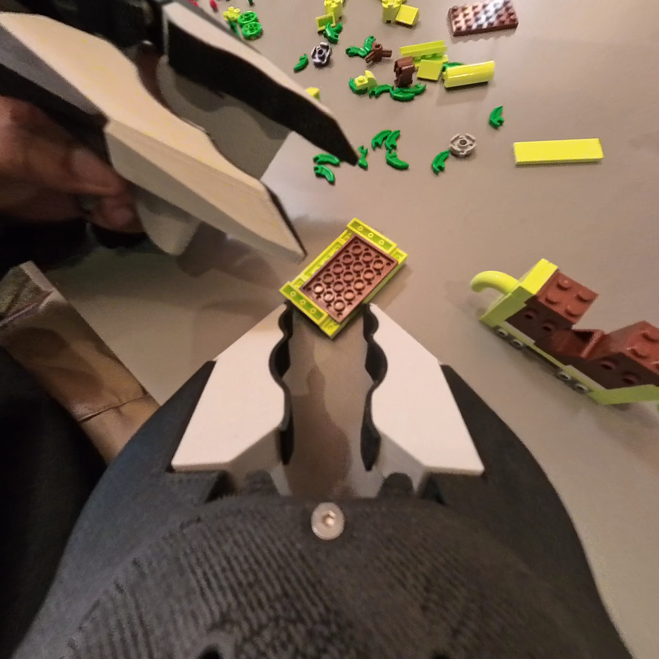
Q: Which lies at a shorter distance from the camera: the brown-and-lime sub-build at pixel (570, 338) or the surface at (569, 132)?
A: brown-and-lime sub-build at pixel (570, 338)
Q: Which lies at a shorter distance from the camera: the surface at (83, 556) or the plate at pixel (342, 278)?
A: surface at (83, 556)
Q: Which lies at a shorter distance from the camera: the surface at (343, 420) or the surface at (347, 514)?
A: surface at (347, 514)
Q: Which lies at a shorter distance from the camera: the surface at (399, 625) or the surface at (621, 562)?
A: surface at (399, 625)
Q: If I drew a straight line from the plate at pixel (342, 278) to the brown-and-lime sub-build at pixel (570, 338), how long would it be (centimeters)? No need to be exact. Just the number.
A: 11
Q: Camera distance of the surface at (16, 127) (centimeters)? No need to be exact. Just the number.
A: 9
Q: Distance, the surface at (343, 420) to the surface at (399, 625) (centimeters)? No need to be exact. Just the number.
A: 10
